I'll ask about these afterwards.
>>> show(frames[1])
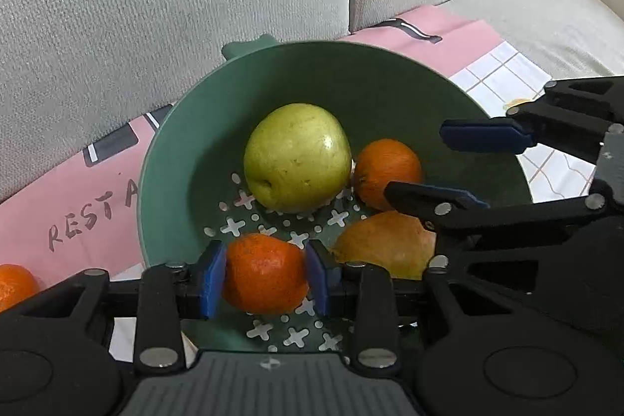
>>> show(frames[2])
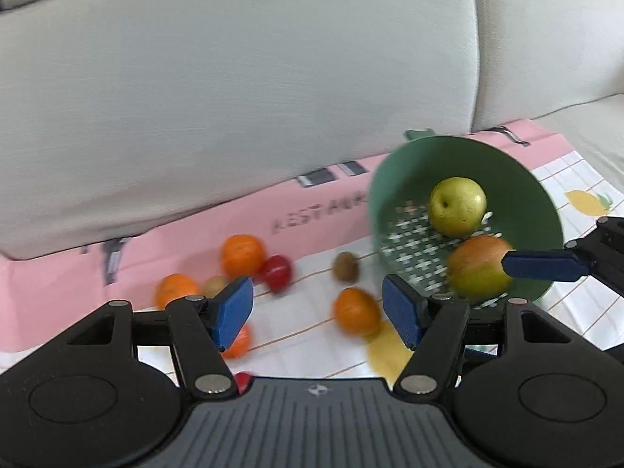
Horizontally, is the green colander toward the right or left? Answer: right
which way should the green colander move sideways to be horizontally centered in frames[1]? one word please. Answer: right
